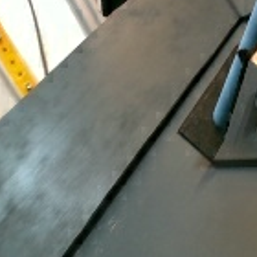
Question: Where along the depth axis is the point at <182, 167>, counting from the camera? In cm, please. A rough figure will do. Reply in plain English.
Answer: From the viewpoint of this photo, the point at <182, 167> is 31cm away.

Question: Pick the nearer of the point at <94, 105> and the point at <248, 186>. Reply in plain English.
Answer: Comparing the point at <94, 105> with the point at <248, 186>, the nearer to the camera is the point at <248, 186>.

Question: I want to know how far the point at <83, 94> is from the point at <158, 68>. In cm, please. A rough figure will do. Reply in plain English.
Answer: The distance from the point at <83, 94> to the point at <158, 68> is 12cm.

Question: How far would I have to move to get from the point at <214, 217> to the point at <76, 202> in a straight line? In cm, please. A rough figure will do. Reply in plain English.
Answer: The estimated distance from the point at <76, 202> to the point at <214, 217> is 20cm.

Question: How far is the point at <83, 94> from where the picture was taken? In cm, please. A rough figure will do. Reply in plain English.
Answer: In this image, the depth of the point at <83, 94> is roughly 45cm.

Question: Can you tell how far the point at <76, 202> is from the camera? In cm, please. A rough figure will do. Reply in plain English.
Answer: The camera's distance to the point at <76, 202> comes out to 37cm.

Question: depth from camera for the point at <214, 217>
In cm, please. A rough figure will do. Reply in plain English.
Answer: Seen from the camera, the point at <214, 217> lies at a depth of 22cm.

